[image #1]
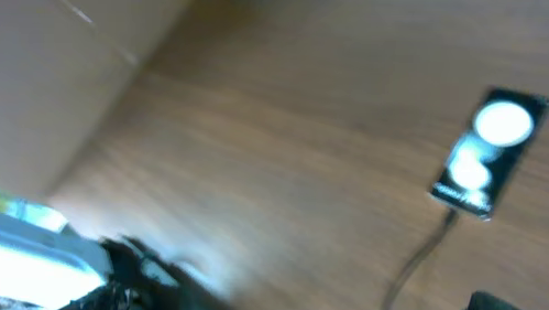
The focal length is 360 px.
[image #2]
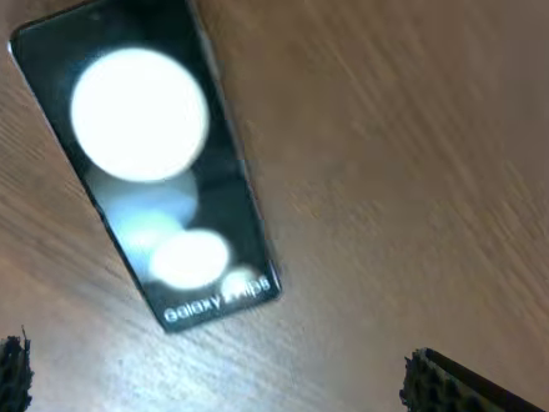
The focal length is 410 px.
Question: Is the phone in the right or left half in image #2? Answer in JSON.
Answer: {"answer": "left"}

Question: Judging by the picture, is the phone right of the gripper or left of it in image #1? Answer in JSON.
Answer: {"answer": "right"}

